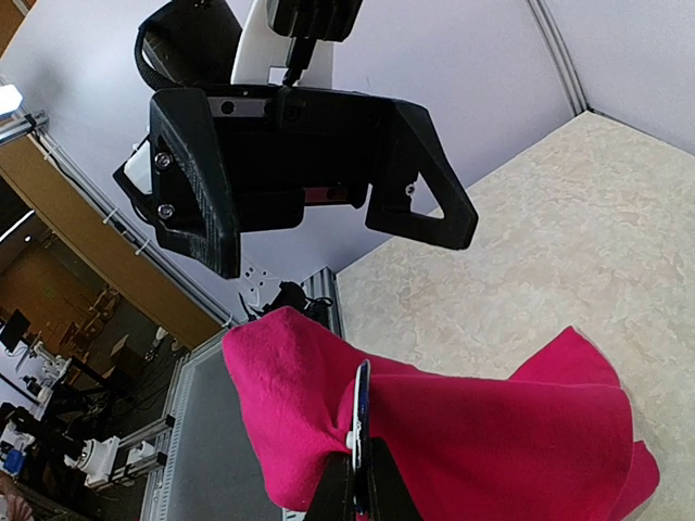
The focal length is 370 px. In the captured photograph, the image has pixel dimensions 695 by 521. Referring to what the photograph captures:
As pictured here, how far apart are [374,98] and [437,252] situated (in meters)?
0.544

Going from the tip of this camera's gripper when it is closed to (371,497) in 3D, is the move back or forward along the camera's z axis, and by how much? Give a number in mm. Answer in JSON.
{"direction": "back", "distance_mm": 29}

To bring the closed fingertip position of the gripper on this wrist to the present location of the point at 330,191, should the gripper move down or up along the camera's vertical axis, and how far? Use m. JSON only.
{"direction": "up", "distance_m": 0.087}

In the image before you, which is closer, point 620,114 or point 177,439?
point 620,114

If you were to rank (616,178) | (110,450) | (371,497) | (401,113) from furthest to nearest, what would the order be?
(110,450) → (616,178) → (401,113) → (371,497)

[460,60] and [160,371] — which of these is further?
[160,371]

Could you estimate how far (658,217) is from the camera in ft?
1.338

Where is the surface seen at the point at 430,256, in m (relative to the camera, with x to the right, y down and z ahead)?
(0.150, -0.009, 0.681)

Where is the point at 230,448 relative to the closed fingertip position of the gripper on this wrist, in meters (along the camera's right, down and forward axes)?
(-0.228, 0.303, 0.524)

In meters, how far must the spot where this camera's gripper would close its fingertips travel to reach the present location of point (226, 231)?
0.072

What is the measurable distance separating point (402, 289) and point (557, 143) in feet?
1.495

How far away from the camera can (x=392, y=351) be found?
570 mm

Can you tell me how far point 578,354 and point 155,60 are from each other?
1.571 ft

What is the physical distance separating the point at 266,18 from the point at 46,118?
2.615 ft

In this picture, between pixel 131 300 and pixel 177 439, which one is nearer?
pixel 177 439

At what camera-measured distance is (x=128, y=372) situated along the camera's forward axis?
3253mm

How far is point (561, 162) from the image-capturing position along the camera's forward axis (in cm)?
62.4

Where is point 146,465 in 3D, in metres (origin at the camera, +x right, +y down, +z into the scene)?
(-0.494, 0.492, 0.707)

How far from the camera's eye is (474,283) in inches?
22.28

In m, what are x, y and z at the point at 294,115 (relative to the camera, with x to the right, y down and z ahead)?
(-0.023, -0.061, 0.147)

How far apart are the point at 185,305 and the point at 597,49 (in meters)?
1.931

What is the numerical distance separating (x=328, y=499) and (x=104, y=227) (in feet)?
6.040

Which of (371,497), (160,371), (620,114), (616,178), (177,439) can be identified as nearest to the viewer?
(371,497)

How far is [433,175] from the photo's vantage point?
14.1 centimetres

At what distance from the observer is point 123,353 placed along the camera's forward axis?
3.288m

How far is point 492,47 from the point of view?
0.640 metres

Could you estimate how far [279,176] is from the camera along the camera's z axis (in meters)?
0.162
